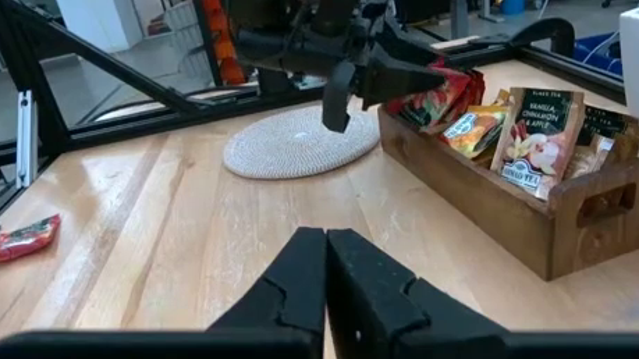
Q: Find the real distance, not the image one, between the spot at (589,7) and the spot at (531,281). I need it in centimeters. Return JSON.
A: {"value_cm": 404.8}
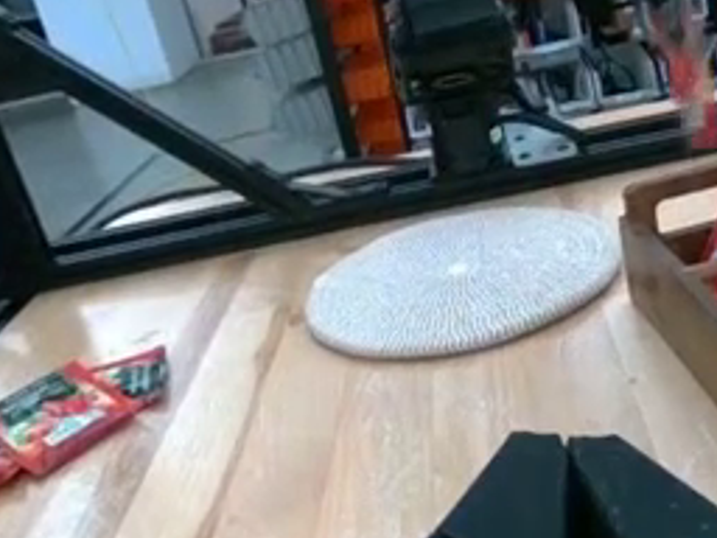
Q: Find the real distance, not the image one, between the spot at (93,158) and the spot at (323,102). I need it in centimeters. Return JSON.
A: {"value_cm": 145.7}
